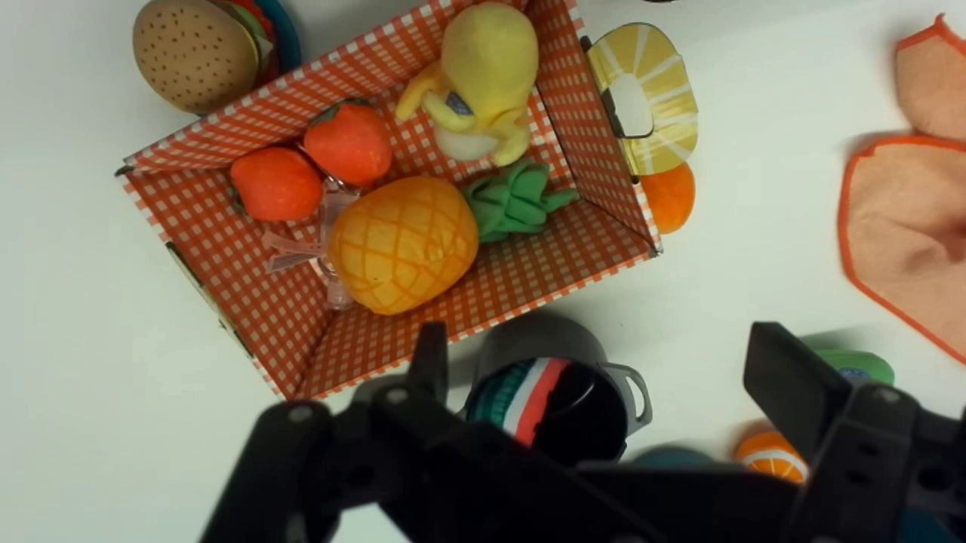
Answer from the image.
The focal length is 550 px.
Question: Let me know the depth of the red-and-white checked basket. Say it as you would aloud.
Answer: three hundred fifty-one millimetres

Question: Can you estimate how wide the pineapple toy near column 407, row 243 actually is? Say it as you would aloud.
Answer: ninety-three millimetres

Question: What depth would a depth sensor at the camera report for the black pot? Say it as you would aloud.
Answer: three hundred ninety-five millimetres

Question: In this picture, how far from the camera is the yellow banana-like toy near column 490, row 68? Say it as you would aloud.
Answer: two hundred seventy-four millimetres

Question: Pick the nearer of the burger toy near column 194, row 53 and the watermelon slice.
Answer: the burger toy

